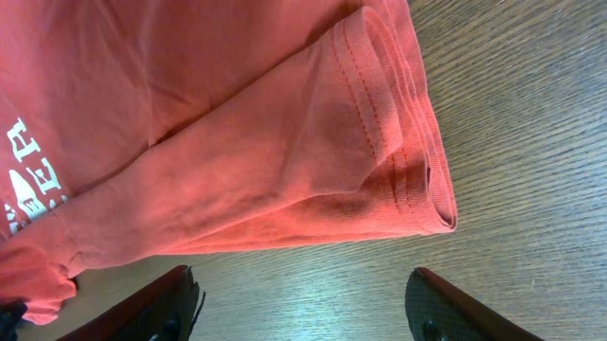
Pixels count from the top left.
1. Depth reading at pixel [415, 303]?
3.5 inches.
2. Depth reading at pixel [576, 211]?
4.8 inches.
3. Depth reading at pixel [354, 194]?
6.0 inches.
